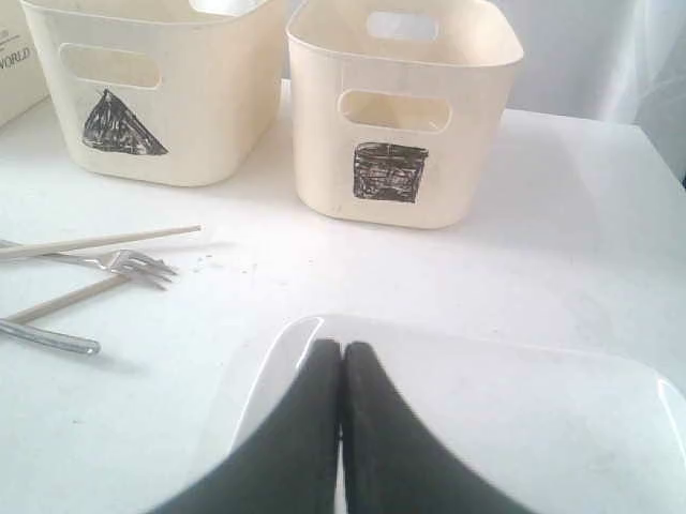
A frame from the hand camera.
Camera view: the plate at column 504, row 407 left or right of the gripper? right
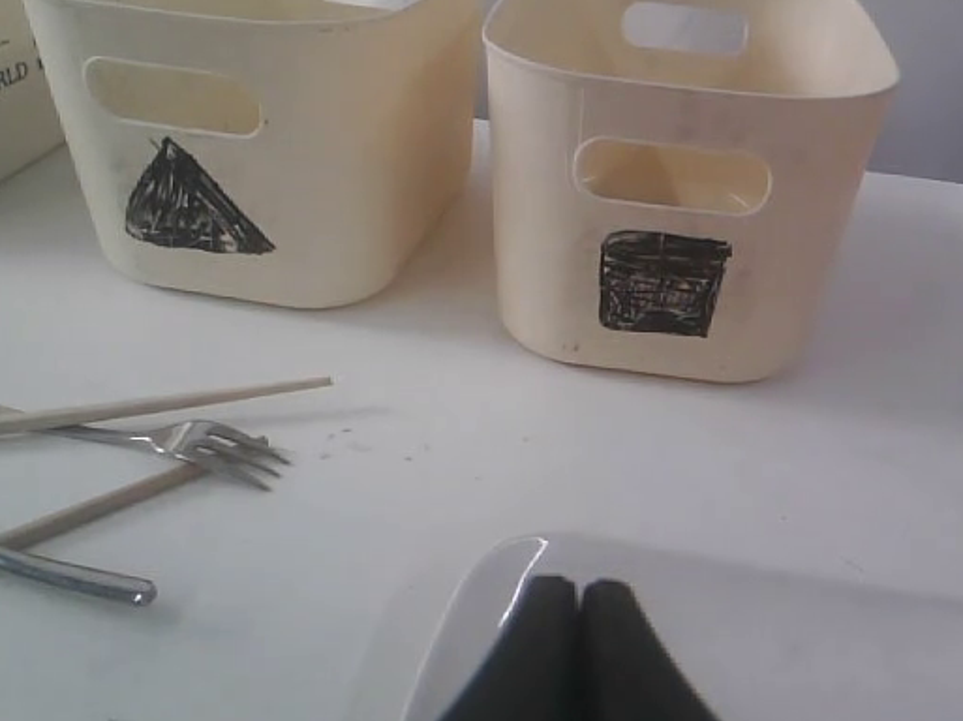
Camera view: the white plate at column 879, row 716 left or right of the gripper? right
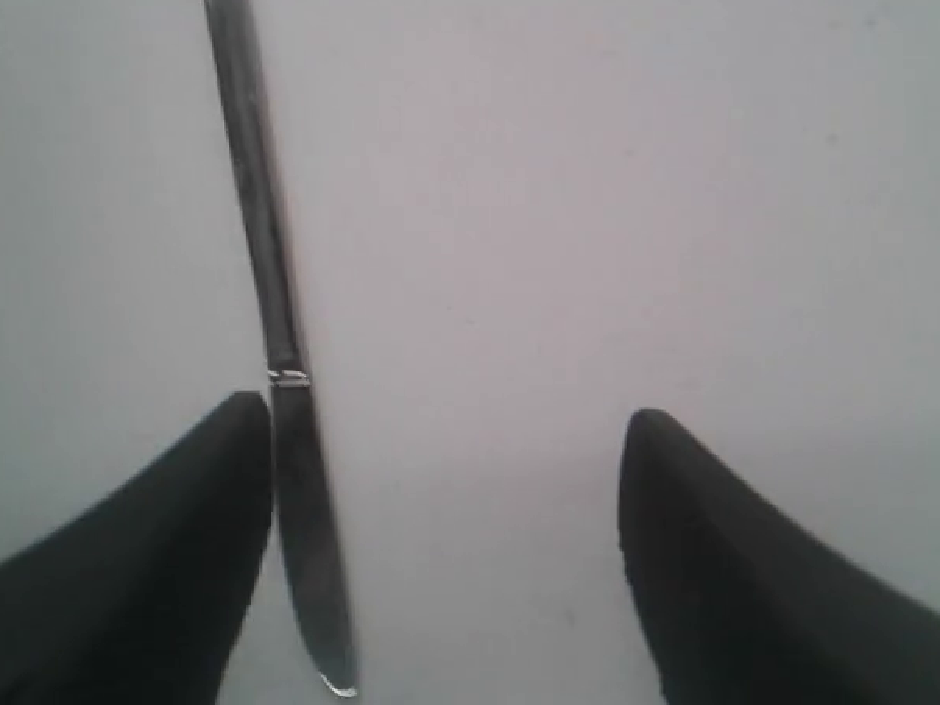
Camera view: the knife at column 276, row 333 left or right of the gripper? left
